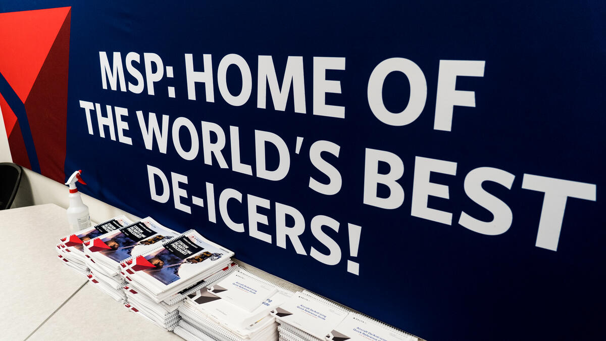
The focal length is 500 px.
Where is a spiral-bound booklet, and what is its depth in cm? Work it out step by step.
Position in the image: (177, 264)
Edges: (124, 277), (233, 252)
Size in the image = sqrt((233 - 124)^2 + (277 - 252)^2) = 112 px
Actual size ≈ 34.3 cm
Distance = focal length * actual size / size in the image = 500 * 34.3 / 112 = 153.1 cm
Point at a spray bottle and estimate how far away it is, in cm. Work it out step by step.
Position in the image: (77, 205)
Edges: (73, 172), (79, 229)
Size in the image = sqrt((79 - 73)^2 + (229 - 172)^2) = 57 px
Actual size ≈ 22.5 cm
Distance = focal length * actual size / size in the image = 500 * 22.5 / 57 = 197.4 cm
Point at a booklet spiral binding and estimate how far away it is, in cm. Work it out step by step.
Position in the image: (202, 284)
Edges: (166, 303), (237, 265)
Size in the image = sqrt((237 - 166)^2 + (303 - 265)^2) = 81 px
Actual size ≈ 24.6 cm
Distance = focal length * actual size / size in the image = 500 * 24.6 / 81 = 151.9 cm
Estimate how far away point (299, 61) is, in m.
1.287
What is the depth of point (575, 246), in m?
1.023
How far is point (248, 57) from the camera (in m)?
1.390
